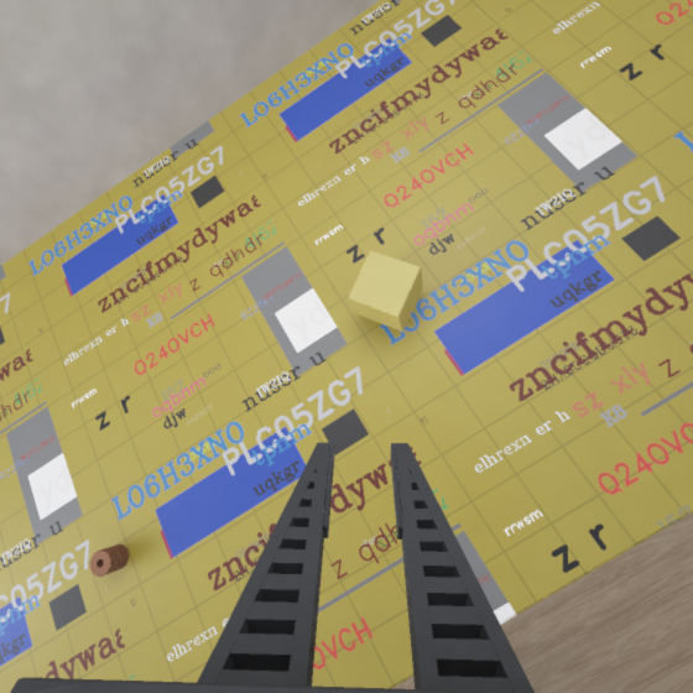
1. What's the distance to the block at (386, 290) from the camera position?
Roughly 0.303 metres.
2. whether the gear at (109, 559) is farther from the viewer than the spot at (225, 233)
True or false?
False.
3. distance from camera to the spot at (670, 115)?
That's 0.330 metres.
4. Distance from camera: which is greater, the spot at (681, 541) or the spot at (168, 392)?
Farther: the spot at (681, 541)
5. How far are the gear at (109, 559) and the block at (386, 290) from each other?
It comes to 0.309 metres.
6. ok so the spot at (442, 324) and the spot at (177, 6), which one is further away from the camera in this shot
The spot at (177, 6) is deeper.
7. What distance separates the spot at (501, 180) from the camera?
The camera is 0.349 metres from the spot at (501, 180).
